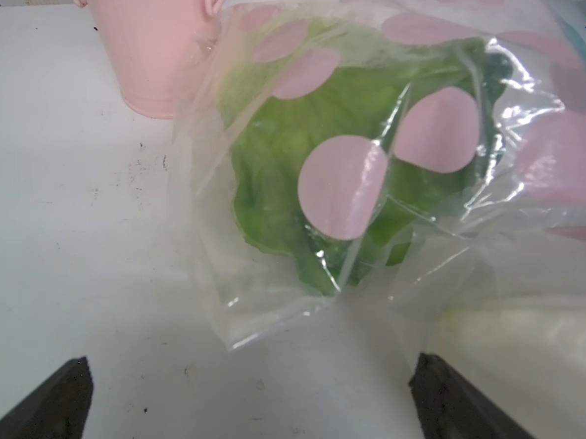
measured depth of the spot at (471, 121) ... 10 cm
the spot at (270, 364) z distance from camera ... 17 cm
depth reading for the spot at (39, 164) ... 21 cm
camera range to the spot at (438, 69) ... 10 cm
